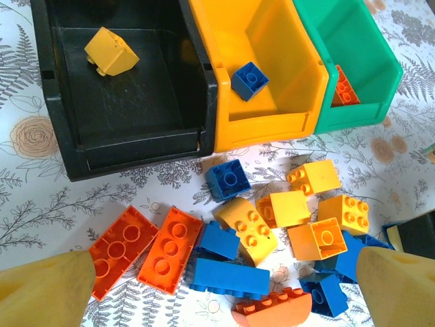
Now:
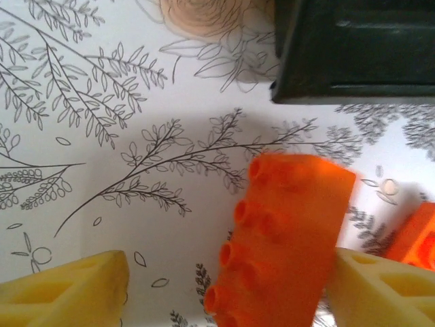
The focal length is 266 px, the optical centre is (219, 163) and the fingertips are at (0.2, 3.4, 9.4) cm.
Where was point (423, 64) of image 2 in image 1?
[127, 154]
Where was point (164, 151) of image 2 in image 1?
[25, 217]
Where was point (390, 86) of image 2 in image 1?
[119, 164]
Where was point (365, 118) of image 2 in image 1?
[136, 176]
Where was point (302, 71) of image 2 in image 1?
[72, 167]
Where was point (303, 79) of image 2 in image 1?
[76, 171]
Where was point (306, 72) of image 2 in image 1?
[74, 167]
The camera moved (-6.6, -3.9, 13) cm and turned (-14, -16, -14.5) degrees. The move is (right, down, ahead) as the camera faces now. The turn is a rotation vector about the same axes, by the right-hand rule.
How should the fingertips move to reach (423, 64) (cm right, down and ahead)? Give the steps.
In image 1: (127, 154)
Lens distortion: small
Without the rotation = (127, 154) rotated by (14, 16, 14.5) degrees = (215, 76)
Shift in x = 215 - 423 = -208 px
Pixels from centre = 215 - 219 = -4 px
Depth = (focal length * move right - pixels from centre * move ahead) / shift = (266 * (-6.6) - (-4) * 13) / (-208) = (-1755.6 - (-52)) / (-208) = -1703.6 / (-208) = 8.2 cm
Right of the camera = (x - centre x) * depth / focal length = (423 - 219) * 8.2 / 266 = 6.3 cm
Down from the camera = (y - centre y) * depth / focal length = (64 - 163) * 8.2 / 266 = -3.1 cm
Offset = (right, down, depth) - fingertips = (6.3, -3.1, 8.2) - (0.2, 3.4, 9.4) = (6.1, -6.5, -1.2) cm
Between the fingers? no
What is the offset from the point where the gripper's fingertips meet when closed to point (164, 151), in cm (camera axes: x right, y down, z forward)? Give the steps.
In image 1: (25, 217)
Lens distortion: too large to triangulate
Depth ≈ 10.6 cm
Right of the camera = (x - centre x) * depth / focal length = (164 - 219) * 10.6 / 266 = -2.2 cm
Down from the camera = (y - centre y) * depth / focal length = (151 - 163) * 10.6 / 266 = -0.5 cm
Offset = (right, down, depth) - fingertips = (-2.2, -0.5, 10.6) - (0.2, 3.4, 9.4) = (-2.4, -3.9, 1.2) cm
Between the fingers? no
